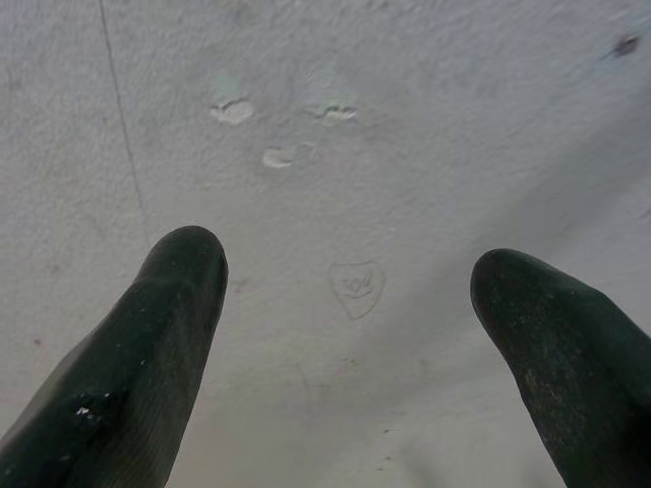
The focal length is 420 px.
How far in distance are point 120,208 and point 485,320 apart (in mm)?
148

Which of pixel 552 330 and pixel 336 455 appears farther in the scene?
pixel 336 455

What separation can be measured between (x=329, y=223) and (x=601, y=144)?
0.370 ft

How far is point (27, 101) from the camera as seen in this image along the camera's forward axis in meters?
0.144

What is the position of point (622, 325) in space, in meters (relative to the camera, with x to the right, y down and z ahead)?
(0.047, 0.013, 0.066)

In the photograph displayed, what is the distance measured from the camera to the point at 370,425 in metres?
0.274

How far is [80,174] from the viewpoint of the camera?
16.1cm

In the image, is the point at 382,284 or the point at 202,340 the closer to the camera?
the point at 202,340

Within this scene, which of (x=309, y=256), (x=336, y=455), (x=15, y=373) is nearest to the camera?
(x=309, y=256)

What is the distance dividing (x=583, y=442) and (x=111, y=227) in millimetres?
179

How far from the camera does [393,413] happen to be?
0.266m

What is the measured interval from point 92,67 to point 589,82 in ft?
0.567

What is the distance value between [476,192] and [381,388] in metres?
0.138

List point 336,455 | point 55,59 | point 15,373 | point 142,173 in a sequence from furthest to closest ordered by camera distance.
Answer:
point 336,455 > point 15,373 > point 142,173 > point 55,59

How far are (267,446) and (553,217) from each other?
0.768 feet

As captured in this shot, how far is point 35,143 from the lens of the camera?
0.154 metres

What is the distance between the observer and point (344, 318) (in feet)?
0.704

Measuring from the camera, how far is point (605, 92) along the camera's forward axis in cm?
14.7

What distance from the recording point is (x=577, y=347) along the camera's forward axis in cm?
6.7

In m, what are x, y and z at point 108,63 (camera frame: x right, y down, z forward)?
(-0.074, -0.061, 0.138)

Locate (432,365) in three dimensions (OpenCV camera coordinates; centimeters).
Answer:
(6.1, 7.1, 23.8)

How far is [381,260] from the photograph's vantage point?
0.193 metres

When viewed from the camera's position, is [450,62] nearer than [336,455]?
Yes
